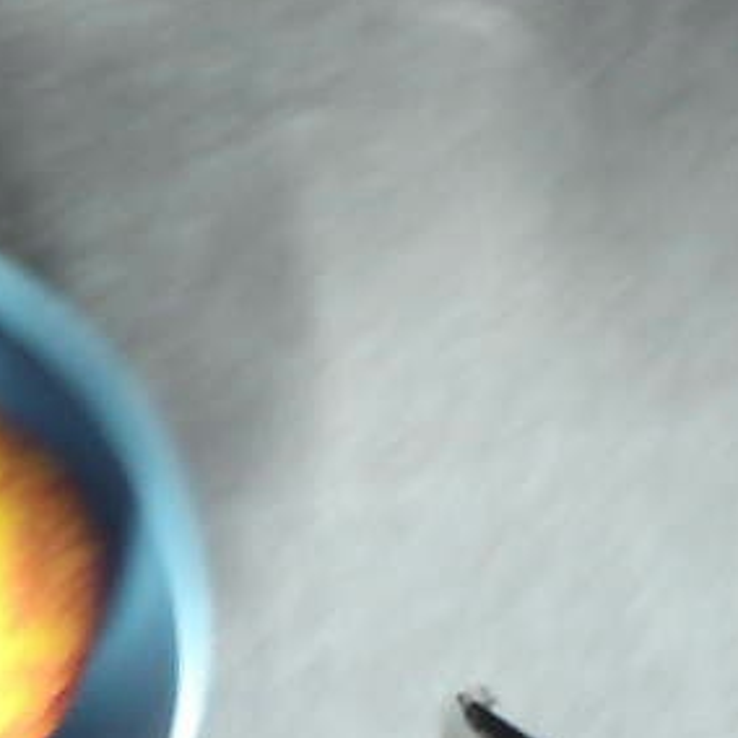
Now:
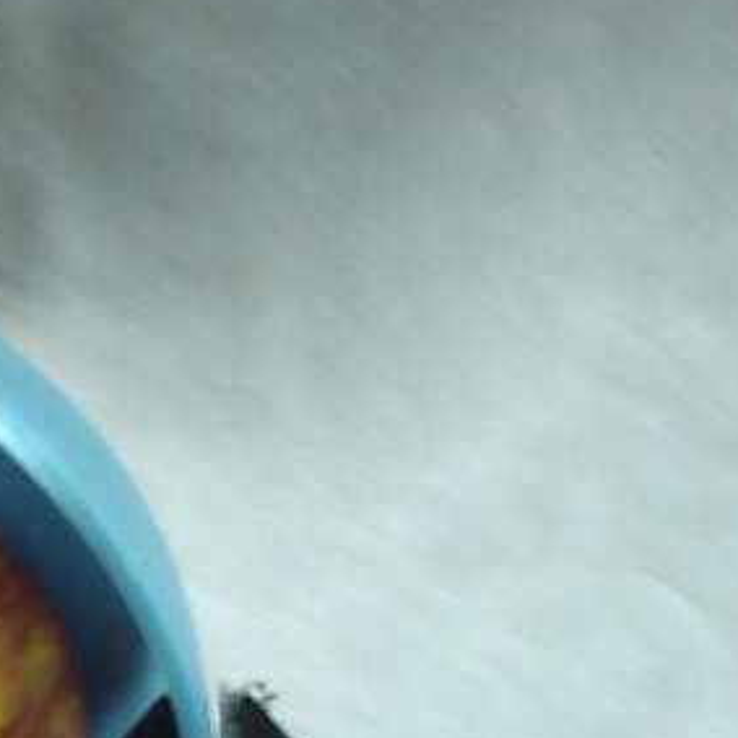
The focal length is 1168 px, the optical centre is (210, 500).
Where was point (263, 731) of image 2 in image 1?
on the gripper
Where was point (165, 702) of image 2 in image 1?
on the gripper
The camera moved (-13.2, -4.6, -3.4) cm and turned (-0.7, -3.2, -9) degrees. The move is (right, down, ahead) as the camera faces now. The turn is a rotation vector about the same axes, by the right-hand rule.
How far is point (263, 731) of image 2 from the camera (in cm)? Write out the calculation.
Match in image 1: it moves with the camera, so can't triangulate
Depth by eye ≈ 11.8 cm
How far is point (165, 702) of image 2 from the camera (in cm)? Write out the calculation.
Match in image 1: it moves with the camera, so can't triangulate
Depth by eye ≈ 12.7 cm
